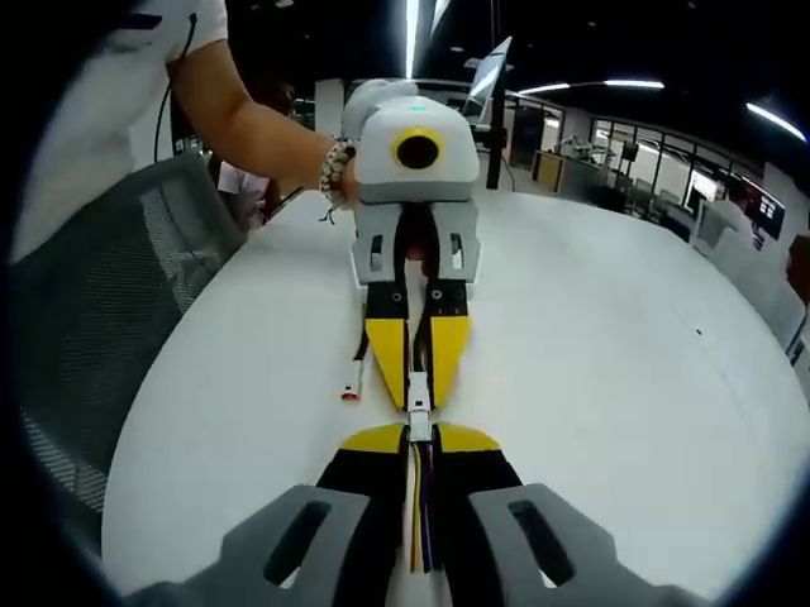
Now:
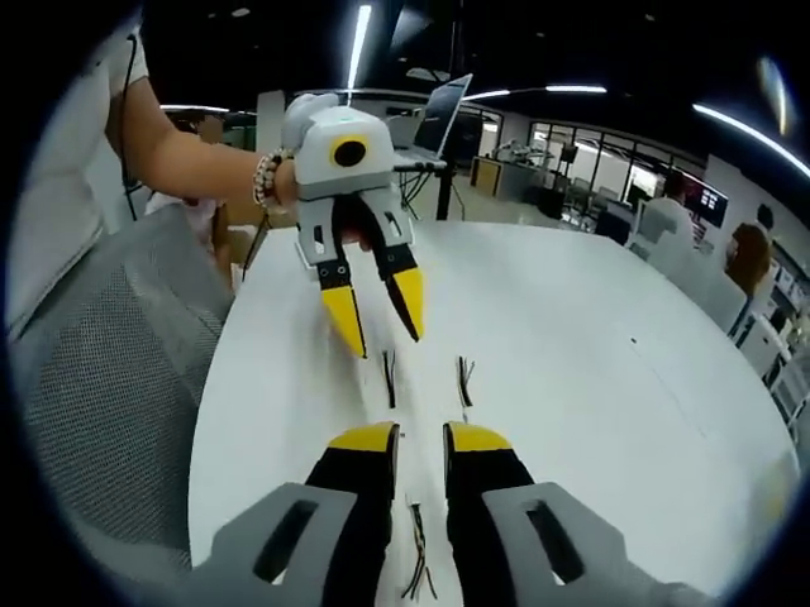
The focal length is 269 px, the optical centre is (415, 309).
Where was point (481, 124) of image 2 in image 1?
[543, 119]
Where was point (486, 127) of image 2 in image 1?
[548, 122]
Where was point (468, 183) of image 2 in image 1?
[530, 178]
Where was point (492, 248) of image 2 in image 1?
[539, 215]
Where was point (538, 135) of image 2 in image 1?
[600, 133]
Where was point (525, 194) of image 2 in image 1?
[587, 191]
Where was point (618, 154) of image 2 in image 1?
[679, 158]
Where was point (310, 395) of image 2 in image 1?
[272, 331]
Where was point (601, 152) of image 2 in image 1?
[662, 154]
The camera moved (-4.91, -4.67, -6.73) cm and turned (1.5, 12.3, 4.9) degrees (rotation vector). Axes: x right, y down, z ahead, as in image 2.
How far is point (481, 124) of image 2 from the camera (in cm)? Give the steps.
Same point in image 1: (543, 119)
Lens distortion: too large to triangulate
Estimated depth ≈ 495.1 cm
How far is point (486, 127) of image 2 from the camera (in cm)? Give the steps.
Same point in image 1: (548, 122)
Lens distortion: too large to triangulate
Estimated depth ≈ 512.2 cm
